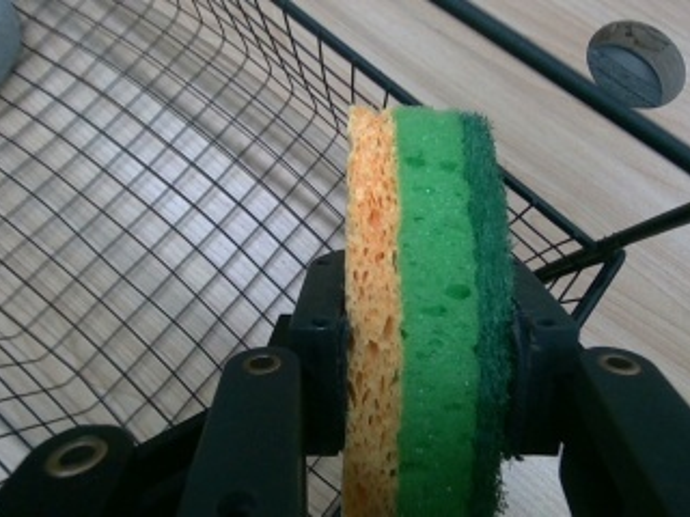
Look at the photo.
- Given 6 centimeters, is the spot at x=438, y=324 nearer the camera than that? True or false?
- False
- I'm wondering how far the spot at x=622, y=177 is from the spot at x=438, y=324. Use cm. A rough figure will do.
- approx 18 centimeters
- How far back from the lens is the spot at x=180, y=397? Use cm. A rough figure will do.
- Approximately 18 centimeters.
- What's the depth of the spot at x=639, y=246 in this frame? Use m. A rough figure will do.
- Roughly 0.19 meters.
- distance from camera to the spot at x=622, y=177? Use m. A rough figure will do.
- Approximately 0.20 meters.
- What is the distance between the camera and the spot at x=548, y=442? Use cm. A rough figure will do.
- The camera is 7 centimeters from the spot at x=548, y=442.
